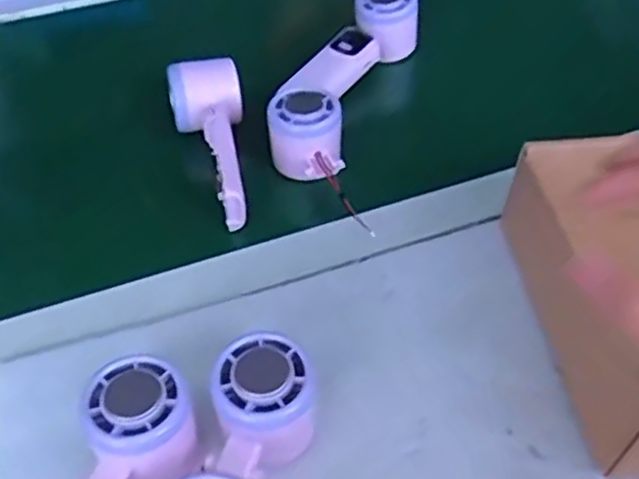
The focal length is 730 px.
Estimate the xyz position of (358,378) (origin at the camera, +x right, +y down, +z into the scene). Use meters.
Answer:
(0.024, 0.084, 0.446)

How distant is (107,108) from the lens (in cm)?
98.1

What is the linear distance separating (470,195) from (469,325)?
0.124 meters

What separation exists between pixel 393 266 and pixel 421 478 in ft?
0.494

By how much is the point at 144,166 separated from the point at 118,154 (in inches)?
1.68

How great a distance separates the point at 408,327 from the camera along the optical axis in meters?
0.471

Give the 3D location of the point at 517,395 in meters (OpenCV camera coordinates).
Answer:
(0.117, 0.092, 0.434)

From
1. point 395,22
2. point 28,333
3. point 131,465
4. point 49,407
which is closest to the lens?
point 131,465

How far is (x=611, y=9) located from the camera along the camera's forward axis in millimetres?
1381

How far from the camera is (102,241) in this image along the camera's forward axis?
1017 millimetres

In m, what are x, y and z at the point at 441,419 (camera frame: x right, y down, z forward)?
(0.071, 0.105, 0.429)

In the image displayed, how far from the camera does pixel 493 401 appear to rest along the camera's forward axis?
17.08 inches

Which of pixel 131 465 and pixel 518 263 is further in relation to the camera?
pixel 518 263

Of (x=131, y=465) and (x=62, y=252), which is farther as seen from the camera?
(x=62, y=252)

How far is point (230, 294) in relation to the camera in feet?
1.603

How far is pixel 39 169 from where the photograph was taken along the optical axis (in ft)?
3.040

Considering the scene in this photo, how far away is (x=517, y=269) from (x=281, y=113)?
0.683 feet

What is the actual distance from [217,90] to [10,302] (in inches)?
20.11

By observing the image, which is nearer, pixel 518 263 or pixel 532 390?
pixel 532 390

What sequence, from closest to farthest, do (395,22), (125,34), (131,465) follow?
(131,465) → (395,22) → (125,34)

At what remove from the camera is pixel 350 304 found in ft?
1.582

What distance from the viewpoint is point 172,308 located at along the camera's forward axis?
48.2cm

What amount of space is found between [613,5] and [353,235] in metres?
1.084
